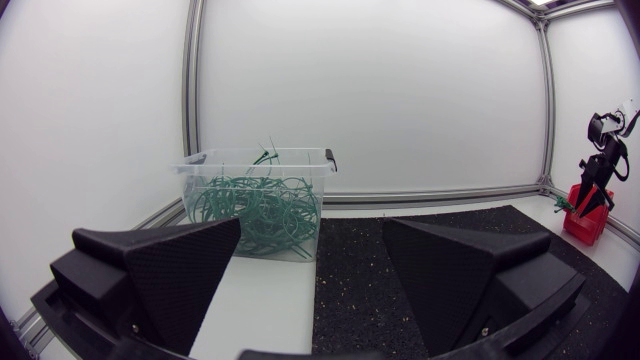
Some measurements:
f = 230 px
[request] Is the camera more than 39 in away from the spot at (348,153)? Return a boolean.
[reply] false
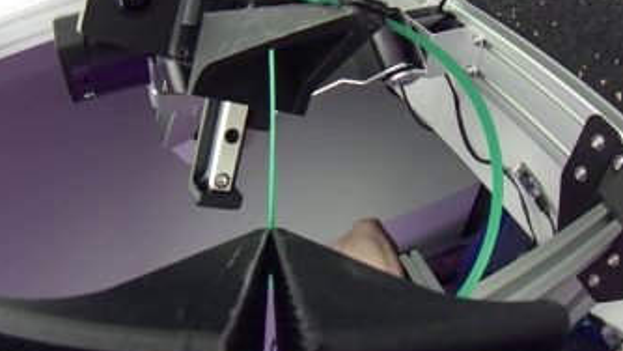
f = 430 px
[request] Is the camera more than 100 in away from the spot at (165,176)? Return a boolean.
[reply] false
